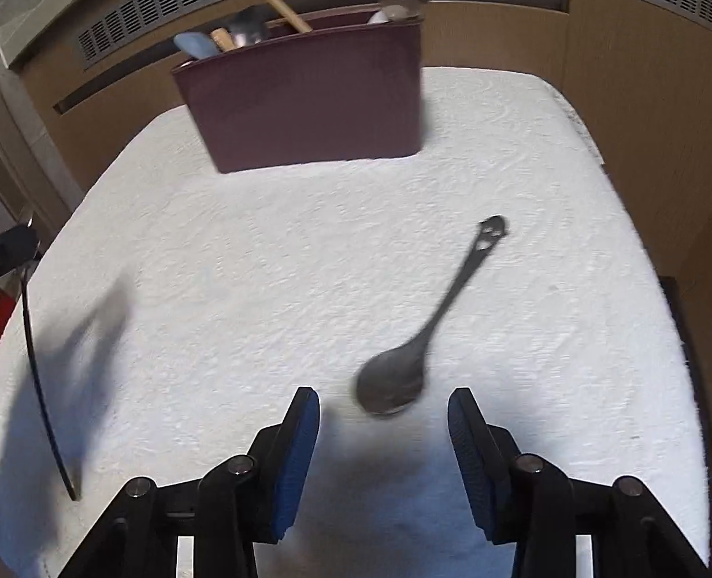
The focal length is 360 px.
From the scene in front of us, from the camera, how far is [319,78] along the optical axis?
208 millimetres

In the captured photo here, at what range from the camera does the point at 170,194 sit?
0.281m

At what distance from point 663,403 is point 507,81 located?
37.7cm

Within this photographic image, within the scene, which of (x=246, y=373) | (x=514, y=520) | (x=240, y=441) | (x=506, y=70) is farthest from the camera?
(x=506, y=70)

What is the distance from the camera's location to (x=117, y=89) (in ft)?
1.431

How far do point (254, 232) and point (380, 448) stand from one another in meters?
0.157

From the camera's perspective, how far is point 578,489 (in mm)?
63

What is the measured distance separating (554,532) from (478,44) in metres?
0.484

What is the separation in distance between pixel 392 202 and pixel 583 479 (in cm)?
18.7

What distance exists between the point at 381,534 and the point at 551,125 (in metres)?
0.333

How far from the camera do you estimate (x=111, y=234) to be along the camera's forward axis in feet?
0.877

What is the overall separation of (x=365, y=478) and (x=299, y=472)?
4.7cm

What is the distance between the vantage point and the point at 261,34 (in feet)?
0.778

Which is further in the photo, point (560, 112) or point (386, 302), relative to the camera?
point (560, 112)

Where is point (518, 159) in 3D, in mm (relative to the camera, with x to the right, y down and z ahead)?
(120, -99, 235)

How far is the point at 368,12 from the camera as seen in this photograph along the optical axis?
22.1 cm

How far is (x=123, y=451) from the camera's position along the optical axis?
14.3 centimetres

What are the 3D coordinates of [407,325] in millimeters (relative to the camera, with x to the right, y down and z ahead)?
(24, 17, 165)

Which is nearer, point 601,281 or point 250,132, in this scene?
point 601,281

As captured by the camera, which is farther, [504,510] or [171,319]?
[171,319]

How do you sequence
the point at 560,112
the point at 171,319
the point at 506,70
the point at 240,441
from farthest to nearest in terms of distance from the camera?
the point at 506,70
the point at 560,112
the point at 171,319
the point at 240,441

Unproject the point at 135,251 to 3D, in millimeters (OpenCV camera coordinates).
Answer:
(-175, -31, 242)

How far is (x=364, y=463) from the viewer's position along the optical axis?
5.07 inches
